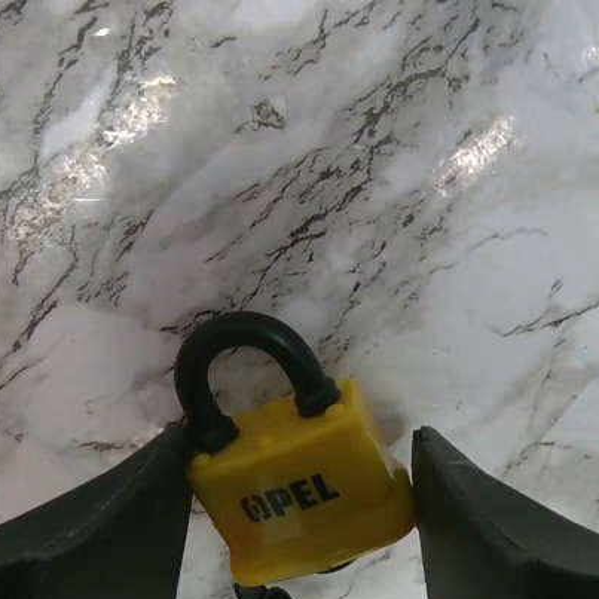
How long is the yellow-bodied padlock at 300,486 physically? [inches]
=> The overall length of the yellow-bodied padlock at 300,486 works out to 2.5 inches.
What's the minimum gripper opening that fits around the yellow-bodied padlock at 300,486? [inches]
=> The real-world width of the yellow-bodied padlock at 300,486 is close to 1.7 inches.
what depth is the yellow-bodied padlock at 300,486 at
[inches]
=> From the viewpoint of this photo, the yellow-bodied padlock at 300,486 is 5.2 inches away.
